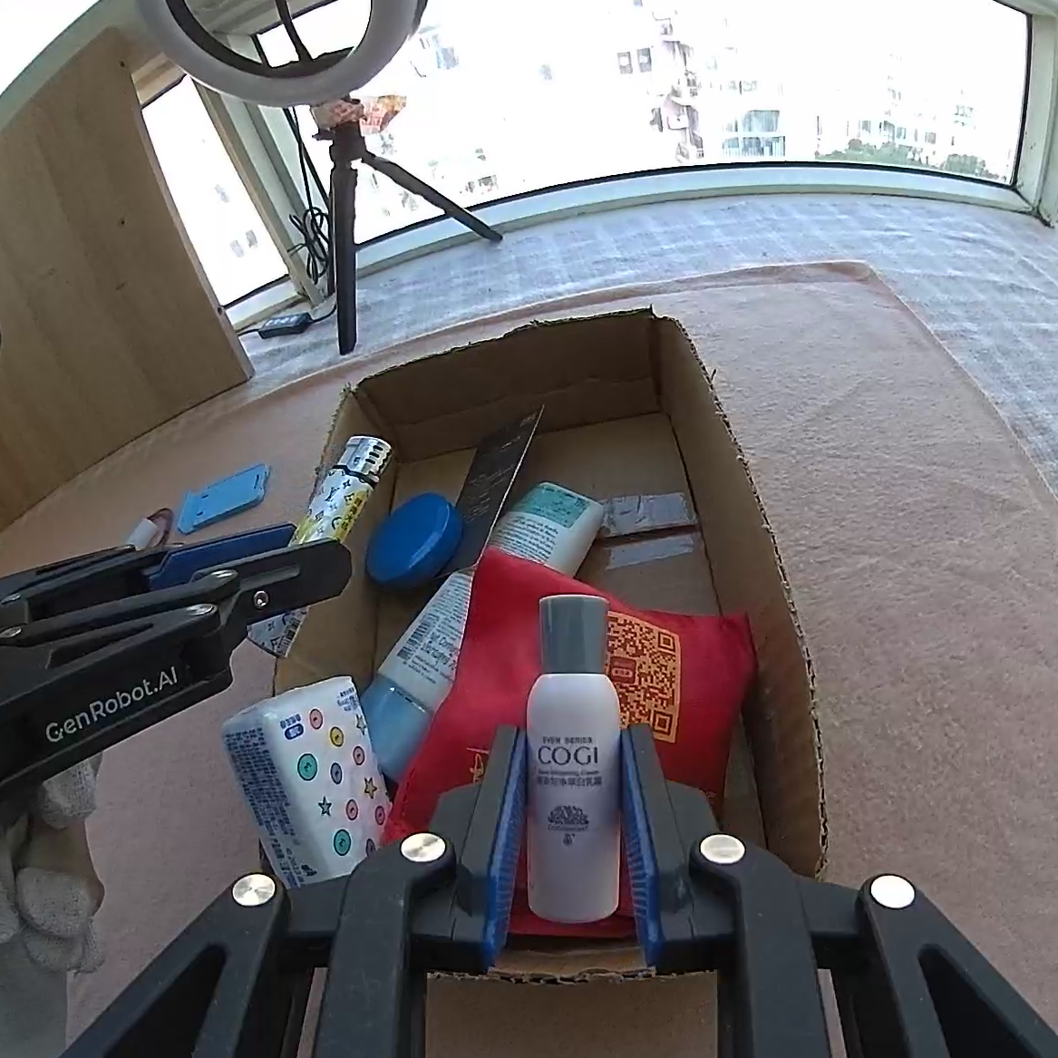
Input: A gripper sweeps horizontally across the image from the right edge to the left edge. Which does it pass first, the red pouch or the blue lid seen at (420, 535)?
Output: The red pouch.
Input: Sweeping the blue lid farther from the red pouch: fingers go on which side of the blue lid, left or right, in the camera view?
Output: Right.
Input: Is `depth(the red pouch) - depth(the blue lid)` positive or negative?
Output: Negative.
